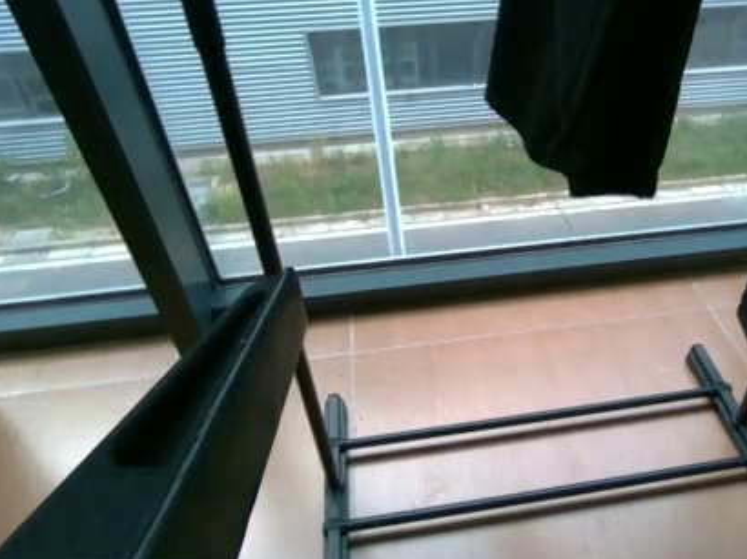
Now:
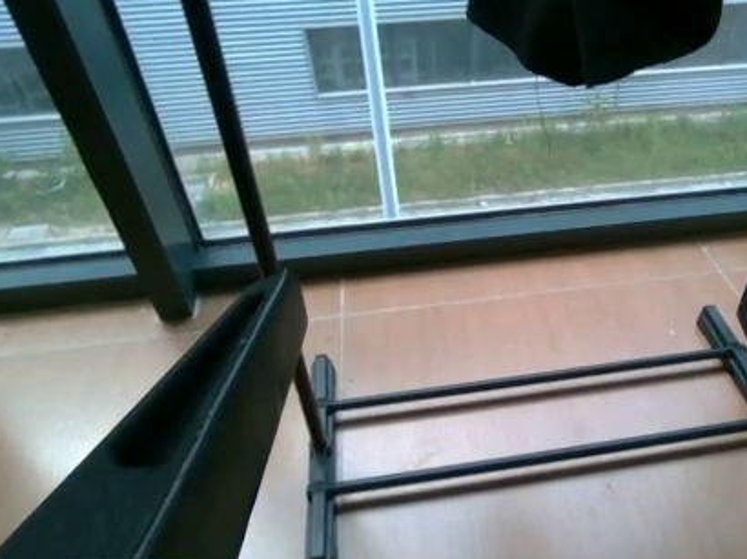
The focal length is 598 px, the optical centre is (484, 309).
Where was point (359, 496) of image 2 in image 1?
[371, 531]
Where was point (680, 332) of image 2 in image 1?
[670, 370]
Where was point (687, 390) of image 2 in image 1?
[676, 428]
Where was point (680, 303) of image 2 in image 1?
[671, 341]
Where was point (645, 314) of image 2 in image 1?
[636, 350]
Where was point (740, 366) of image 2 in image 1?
[725, 405]
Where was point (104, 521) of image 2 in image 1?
on the gripper
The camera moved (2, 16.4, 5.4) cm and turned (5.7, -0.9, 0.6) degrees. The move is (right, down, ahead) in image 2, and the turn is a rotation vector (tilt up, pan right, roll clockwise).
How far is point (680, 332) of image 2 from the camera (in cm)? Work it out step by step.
Match in image 1: (670, 370)
Lens distortion: small
With the camera's turn undone = (670, 370) rotated by (-5.7, 0.9, -0.6) degrees = (684, 429)
Parallax in y = 429 - 332 = 97 px
Pixels from centre = 429 - 309 = 120 px
Depth = (focal length * move down - pixels from centre * move ahead) / parallax = (598 * 16.4 - 120 * 5.4) / 97 = (9807.2 - 648) / 97 = 9159.2 / 97 = 94.4 cm
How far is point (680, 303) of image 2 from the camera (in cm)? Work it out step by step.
Match in image 1: (671, 341)
Lens distortion: small
With the camera's turn undone = (671, 341) rotated by (-5.7, 0.9, -0.6) degrees = (684, 399)
Parallax in y = 399 - 303 = 96 px
Pixels from centre = 399 - 309 = 90 px
Depth = (focal length * move down - pixels from centre * move ahead) / parallax = (598 * 16.4 - 90 * 5.4) / 96 = (9807.2 - 486) / 96 = 9321.2 / 96 = 97.1 cm
